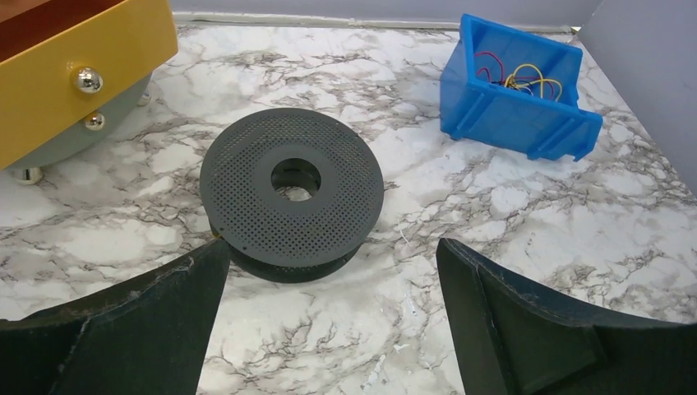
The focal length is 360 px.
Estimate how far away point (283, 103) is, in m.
0.521
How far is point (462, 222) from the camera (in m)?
0.491
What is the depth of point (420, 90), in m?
0.597
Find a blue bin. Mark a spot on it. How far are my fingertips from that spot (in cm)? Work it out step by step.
Where the fingertips would meet: at (334, 247), depth: about 14.9 cm
Blue bin: at (510, 117), depth: about 51.1 cm
Ahead = object depth - fingertip depth = 51.1 - 14.9 = 36.2 cm
Right of the fingertips: about 23.7 cm
Down from the fingertips: about -14.1 cm
Straight-line distance = sqrt(ahead^2 + right^2 + down^2) = sqrt(36.2^2 + 23.7^2 + (-14.1)^2) = 45.5 cm
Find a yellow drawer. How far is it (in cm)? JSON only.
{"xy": [74, 69], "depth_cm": 29.9}
